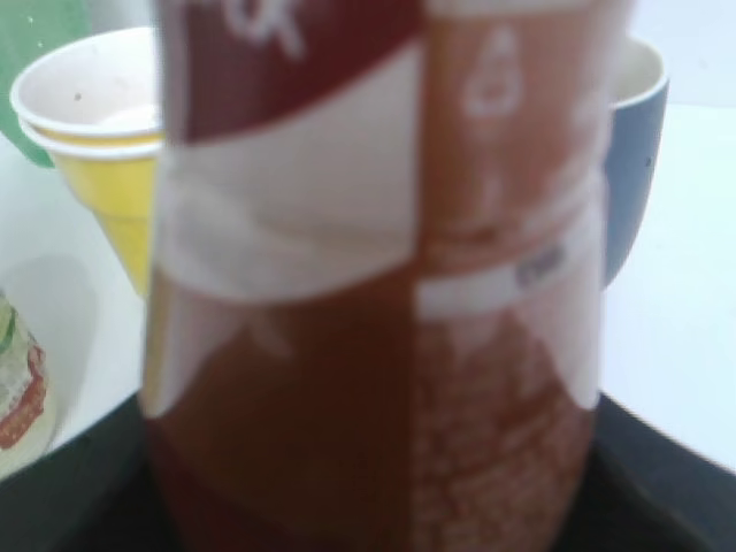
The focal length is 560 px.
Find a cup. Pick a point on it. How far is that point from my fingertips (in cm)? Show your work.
Where the fingertips would meet: at (365, 373), depth: about 12.1 cm
Cup: at (642, 79), depth: about 17.9 cm
Forward = object depth - fingertip depth = 17.9 - 12.1 = 5.8 cm
Right of the fingertips: about 8.7 cm
Down from the fingertips: about -8.1 cm
Straight-line distance = sqrt(forward^2 + right^2 + down^2) = sqrt(5.8^2 + 8.7^2 + (-8.1)^2) = 13.2 cm
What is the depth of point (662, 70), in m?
0.170
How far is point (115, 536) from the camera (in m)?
0.061
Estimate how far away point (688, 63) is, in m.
0.305
